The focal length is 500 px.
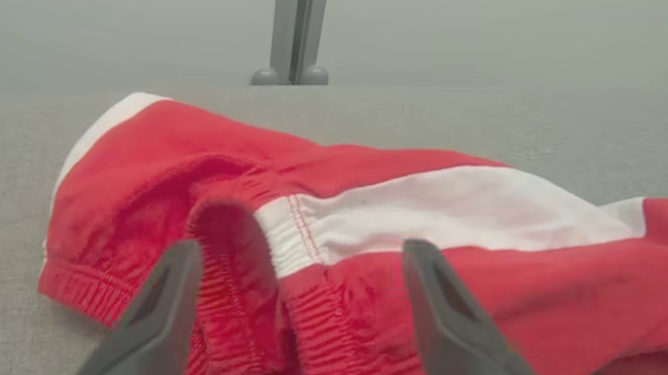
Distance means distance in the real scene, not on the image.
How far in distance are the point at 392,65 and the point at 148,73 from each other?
0.35m

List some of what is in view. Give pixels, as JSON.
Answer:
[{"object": "waistband", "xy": [288, 342]}]

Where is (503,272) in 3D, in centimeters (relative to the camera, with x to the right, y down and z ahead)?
(5.4, 2.7, 16.1)

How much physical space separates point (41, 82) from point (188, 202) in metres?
0.56

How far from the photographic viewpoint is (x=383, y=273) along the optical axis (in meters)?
0.15

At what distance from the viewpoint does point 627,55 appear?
2.871ft

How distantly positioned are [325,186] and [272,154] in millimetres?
49

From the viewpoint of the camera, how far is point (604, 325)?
0.548 ft

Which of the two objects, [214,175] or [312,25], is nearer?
[214,175]

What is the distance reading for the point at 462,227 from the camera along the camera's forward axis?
0.596 ft

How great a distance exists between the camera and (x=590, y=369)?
0.539ft

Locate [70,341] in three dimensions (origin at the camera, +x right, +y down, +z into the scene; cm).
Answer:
(-10.0, 5.8, 18.2)

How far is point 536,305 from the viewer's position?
0.16 m

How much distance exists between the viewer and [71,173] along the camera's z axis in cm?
18.3

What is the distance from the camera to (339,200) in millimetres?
159

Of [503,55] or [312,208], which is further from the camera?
[503,55]

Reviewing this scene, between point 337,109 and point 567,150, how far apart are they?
16.7 cm

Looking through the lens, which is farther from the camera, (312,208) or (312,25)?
(312,25)
